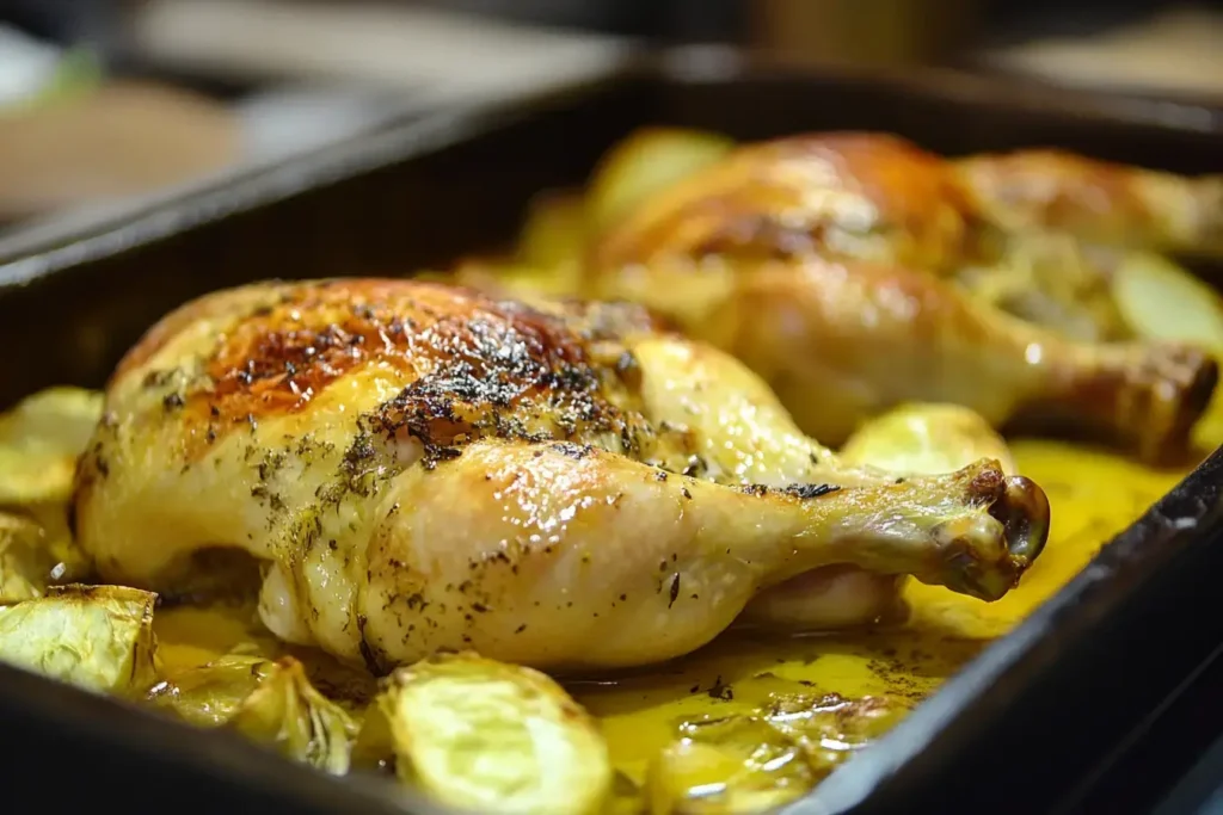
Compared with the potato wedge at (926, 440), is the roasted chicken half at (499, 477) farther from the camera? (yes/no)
No
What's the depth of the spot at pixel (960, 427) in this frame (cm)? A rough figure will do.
53 centimeters
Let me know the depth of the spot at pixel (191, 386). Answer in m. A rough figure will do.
0.48 meters
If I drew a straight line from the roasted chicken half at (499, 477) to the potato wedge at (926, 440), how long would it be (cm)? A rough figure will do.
13 centimeters
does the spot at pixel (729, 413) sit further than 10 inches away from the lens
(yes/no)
Yes
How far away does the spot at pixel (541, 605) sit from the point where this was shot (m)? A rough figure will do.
0.44 meters
